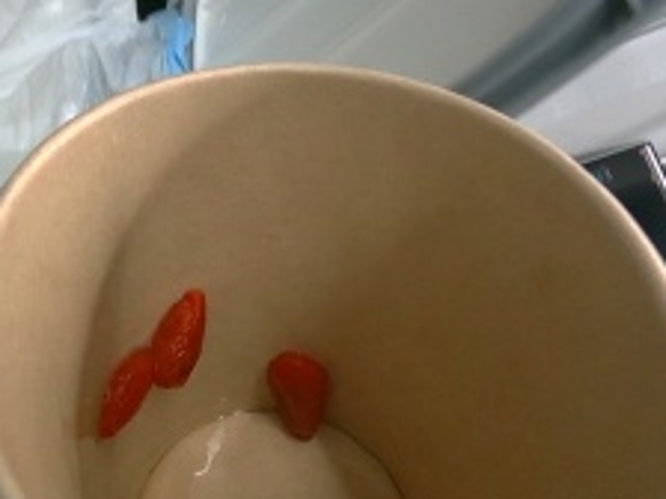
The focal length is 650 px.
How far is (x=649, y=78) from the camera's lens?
132.8cm

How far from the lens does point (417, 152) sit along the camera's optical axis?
97mm

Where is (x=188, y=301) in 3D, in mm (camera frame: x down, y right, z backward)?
(9, -26, -114)

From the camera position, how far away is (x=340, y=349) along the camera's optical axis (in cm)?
13.4

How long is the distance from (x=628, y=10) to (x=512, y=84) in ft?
0.081

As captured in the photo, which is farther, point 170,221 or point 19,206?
point 170,221

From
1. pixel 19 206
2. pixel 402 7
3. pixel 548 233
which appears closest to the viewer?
pixel 19 206

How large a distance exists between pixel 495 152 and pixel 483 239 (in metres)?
0.013

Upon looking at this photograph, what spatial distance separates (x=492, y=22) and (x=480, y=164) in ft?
0.238

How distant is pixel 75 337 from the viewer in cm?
8.6

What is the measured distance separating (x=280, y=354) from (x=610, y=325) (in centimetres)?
7.2

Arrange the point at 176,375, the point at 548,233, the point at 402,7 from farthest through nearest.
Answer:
the point at 402,7, the point at 176,375, the point at 548,233

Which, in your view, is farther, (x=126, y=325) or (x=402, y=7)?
(x=402, y=7)

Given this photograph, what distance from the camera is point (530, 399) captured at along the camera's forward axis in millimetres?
93

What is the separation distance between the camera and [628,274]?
3.17 inches

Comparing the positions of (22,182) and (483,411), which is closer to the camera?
(22,182)

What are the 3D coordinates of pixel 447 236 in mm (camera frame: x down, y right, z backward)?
(-2, 16, -100)

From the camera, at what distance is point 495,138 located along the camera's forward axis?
0.299ft

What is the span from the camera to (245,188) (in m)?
0.103

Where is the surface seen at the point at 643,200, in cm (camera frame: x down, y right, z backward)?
(-12.5, 74.3, -171.3)

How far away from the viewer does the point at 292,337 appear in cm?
13.5

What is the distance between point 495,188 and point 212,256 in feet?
0.155

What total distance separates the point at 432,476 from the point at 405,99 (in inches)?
2.59
